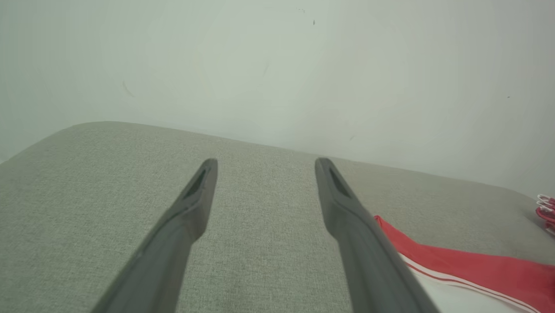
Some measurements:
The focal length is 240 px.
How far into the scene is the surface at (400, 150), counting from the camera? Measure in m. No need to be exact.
0.70 m
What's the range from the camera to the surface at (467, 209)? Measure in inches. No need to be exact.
17 in
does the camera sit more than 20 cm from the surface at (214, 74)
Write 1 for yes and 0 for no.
1
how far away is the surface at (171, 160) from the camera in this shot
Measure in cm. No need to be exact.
36 cm
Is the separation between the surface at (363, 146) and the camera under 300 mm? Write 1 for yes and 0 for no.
0
